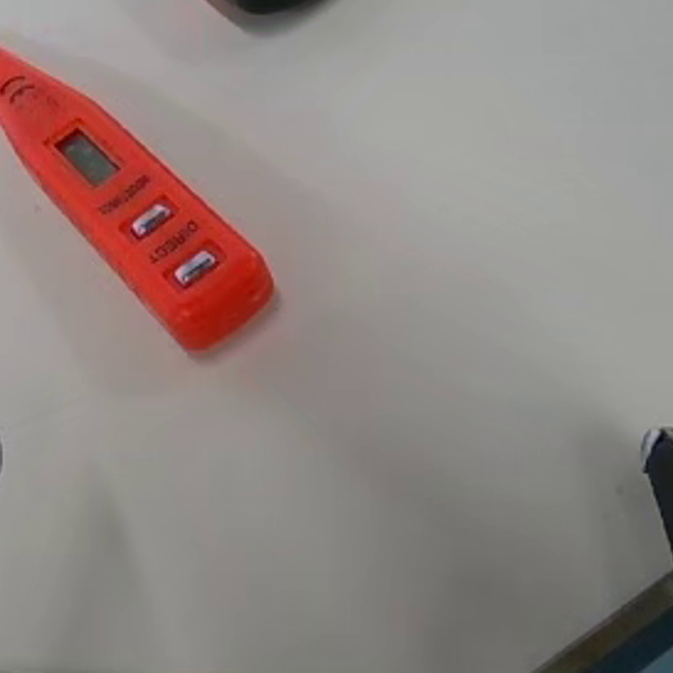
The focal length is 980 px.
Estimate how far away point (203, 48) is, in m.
0.178
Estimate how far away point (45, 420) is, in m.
0.147
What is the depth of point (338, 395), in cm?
13.6
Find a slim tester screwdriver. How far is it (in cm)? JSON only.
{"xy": [200, 277], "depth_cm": 14.0}
